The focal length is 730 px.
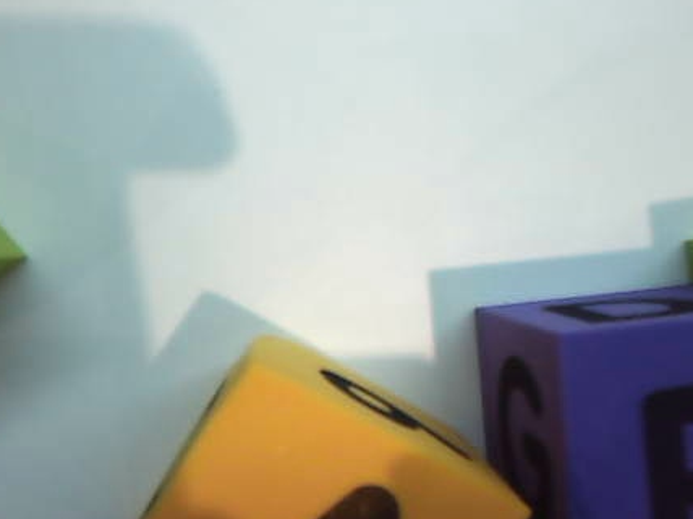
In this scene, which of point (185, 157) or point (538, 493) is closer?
point (538, 493)

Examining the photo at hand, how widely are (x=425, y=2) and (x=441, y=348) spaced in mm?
74

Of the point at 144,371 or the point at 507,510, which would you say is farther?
the point at 144,371

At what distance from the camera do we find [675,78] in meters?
0.161

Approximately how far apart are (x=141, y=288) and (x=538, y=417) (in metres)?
0.083

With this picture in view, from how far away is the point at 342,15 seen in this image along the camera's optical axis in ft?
0.504

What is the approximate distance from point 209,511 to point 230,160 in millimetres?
75

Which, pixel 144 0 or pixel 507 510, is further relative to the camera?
pixel 144 0

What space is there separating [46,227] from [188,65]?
0.043 metres

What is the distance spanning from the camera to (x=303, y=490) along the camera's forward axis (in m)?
0.105

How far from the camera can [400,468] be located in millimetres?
105

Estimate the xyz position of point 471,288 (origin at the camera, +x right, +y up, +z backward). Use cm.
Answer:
(2.7, -0.6, -15.9)

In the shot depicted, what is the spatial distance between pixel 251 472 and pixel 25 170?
8.3 cm

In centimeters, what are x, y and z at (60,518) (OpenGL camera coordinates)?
(-5.9, -5.3, -15.3)

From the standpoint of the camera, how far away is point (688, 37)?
0.528ft

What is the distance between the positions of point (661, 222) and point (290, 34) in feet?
0.298

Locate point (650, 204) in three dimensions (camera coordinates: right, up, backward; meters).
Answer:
(0.068, 0.012, -0.162)

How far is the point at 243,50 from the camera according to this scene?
0.152 m

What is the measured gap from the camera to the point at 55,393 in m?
0.152

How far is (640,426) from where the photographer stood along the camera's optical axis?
0.111m

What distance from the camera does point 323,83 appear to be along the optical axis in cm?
15.4
